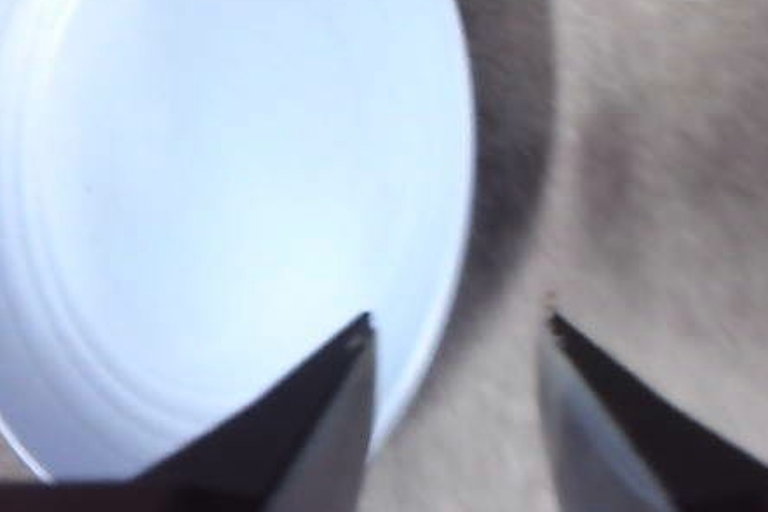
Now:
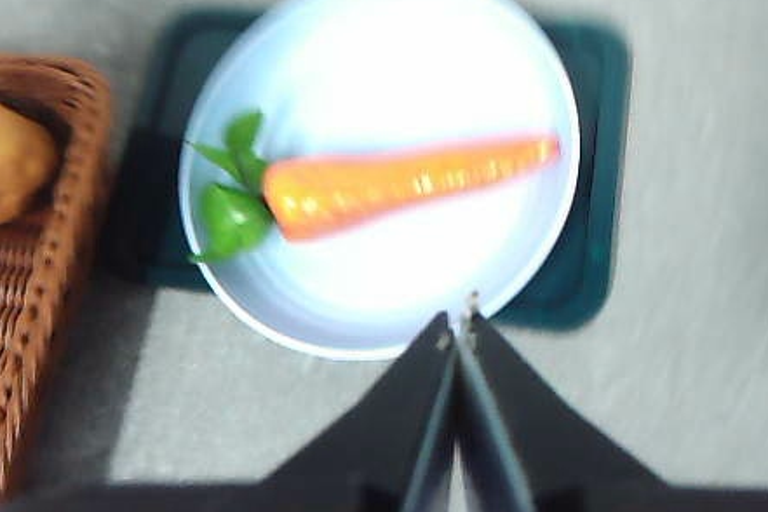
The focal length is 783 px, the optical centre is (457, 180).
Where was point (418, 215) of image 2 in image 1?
out of view
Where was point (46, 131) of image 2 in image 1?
out of view
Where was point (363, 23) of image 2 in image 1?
out of view
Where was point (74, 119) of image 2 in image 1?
out of view
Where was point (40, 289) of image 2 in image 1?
out of view
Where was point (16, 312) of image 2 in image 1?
out of view
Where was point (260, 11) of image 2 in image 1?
out of view
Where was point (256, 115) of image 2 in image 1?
out of view
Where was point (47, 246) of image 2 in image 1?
out of view
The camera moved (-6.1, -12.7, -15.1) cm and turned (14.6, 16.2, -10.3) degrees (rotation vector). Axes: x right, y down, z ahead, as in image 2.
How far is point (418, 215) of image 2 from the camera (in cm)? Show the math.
Same point in image 1: out of view, so can't triangulate
Estimated depth ~ 37.6 cm
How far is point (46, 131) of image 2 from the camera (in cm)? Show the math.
Same point in image 1: out of view, so can't triangulate
Estimated depth ~ 39.7 cm
